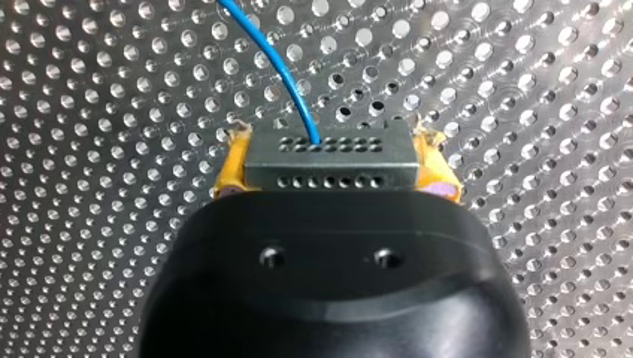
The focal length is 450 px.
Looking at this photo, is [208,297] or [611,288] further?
[611,288]

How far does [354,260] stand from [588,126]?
8.82 inches

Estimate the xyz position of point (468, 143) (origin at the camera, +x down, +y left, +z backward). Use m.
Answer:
(-0.023, -0.089, -0.261)

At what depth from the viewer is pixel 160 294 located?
0.079m

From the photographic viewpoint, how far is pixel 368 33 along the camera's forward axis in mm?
243

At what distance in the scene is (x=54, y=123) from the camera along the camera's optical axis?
1.013 feet

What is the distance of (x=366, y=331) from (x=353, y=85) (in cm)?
20.6

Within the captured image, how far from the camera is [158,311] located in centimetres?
7.8

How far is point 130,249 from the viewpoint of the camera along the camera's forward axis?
1.151 feet

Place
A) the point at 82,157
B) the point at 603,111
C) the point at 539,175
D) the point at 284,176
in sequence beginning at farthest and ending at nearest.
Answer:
the point at 82,157 → the point at 539,175 → the point at 603,111 → the point at 284,176

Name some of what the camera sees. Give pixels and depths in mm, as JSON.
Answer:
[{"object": "connector", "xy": [329, 154], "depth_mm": 119}]

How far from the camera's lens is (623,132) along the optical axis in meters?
0.241

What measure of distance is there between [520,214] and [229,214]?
0.234m

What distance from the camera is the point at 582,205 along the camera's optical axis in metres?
0.264

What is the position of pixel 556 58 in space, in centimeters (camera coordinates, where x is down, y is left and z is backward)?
(-6.4, -12.4, -23.1)

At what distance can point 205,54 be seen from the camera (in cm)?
26.6

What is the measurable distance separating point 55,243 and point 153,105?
0.164 metres

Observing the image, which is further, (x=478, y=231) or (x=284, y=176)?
(x=284, y=176)
